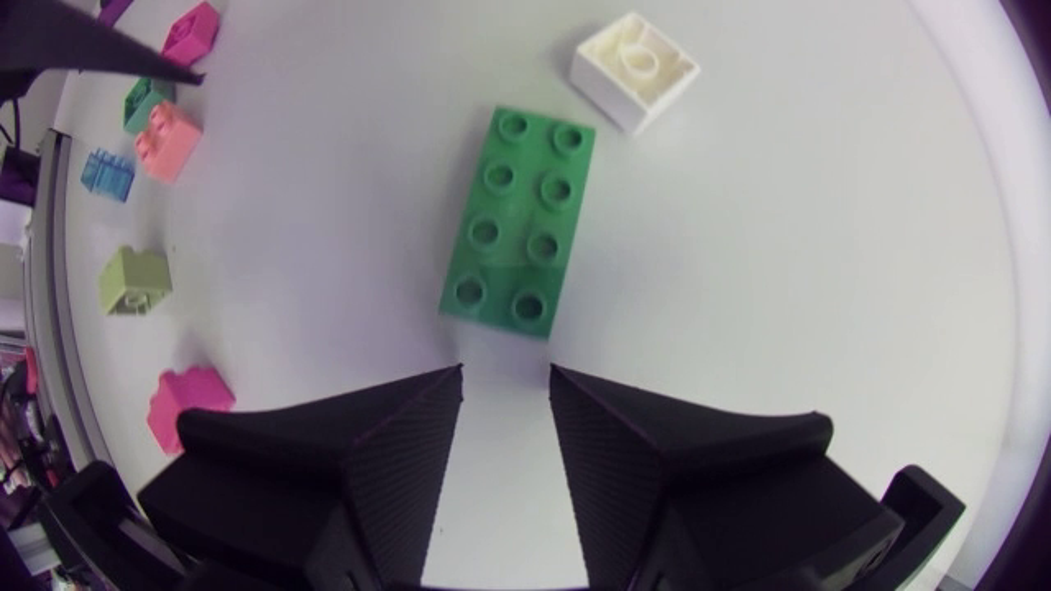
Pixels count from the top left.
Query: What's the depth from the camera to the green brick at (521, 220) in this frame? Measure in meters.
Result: 0.100 m
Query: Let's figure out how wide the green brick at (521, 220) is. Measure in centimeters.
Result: 3.0 cm
